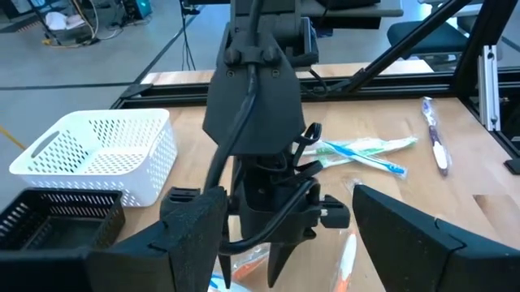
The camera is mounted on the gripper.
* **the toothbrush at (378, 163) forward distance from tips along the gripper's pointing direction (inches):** 11.2
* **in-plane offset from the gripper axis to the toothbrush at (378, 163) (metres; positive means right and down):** [0.172, 0.108]
